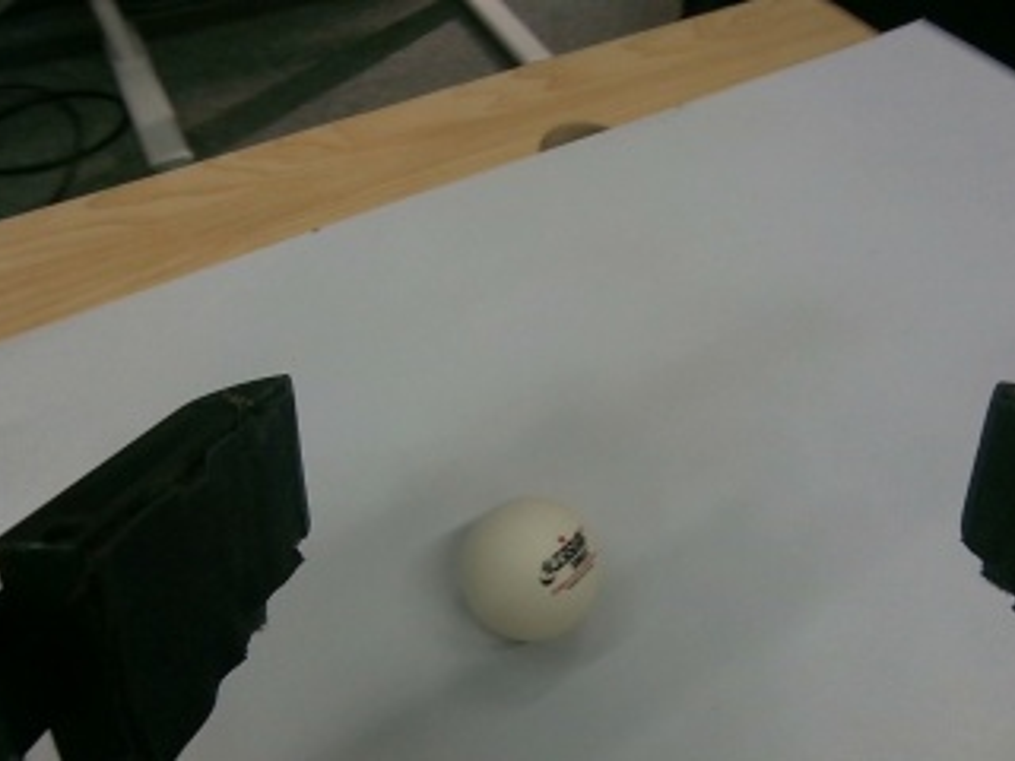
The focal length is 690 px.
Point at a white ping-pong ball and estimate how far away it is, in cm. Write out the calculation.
Position in the image: (531, 572)
Endpoints: (461, 569), (601, 569)
Size in pixels = 601 - 461 = 140 px
Real size ≈ 3.8 cm
Depth = focal length * real size / size in pixels = 690 * 3.8 / 140 = 18.7 cm
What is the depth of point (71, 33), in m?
1.359
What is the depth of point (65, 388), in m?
0.242
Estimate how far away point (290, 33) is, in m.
1.443
